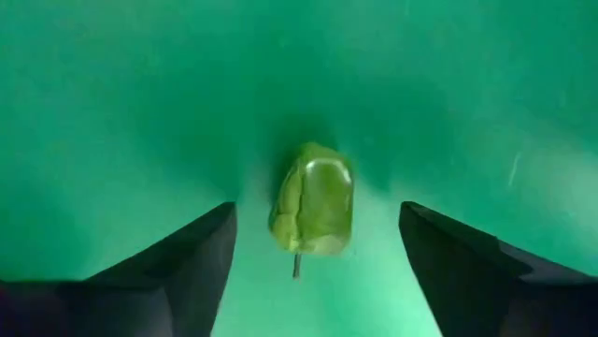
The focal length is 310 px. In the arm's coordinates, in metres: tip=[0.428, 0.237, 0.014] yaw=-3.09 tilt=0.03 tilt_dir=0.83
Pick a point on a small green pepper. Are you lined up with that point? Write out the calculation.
Small green pepper: pixel (313, 208)
Going straight down, the gripper lands at: (328, 220)
Error right in the picture ≈ -0.006 m
Error up in the picture ≈ 0.009 m
Picture right, in the arm's axes = (cos(yaw), sin(yaw)) = (cos(-3.09), sin(-3.09)) = (-0.999, -0.052)
Picture up, in the arm's axes = (-sin(yaw), cos(yaw)) = (0.052, -0.999)
Move = error right × picture right + error up × picture up = -0.006 × (-0.999, -0.052) + 0.009 × (0.052, -0.999) = (0.006, -0.009) m
Target = tip + move = (0.428, 0.237) + (0.006, -0.009) = (0.434, 0.228) m
Length of the move = √(0.006² + (-0.009)²) = 0.011 m
Lined up (within 0.02 m)? 0.011 < 0.02, so yes
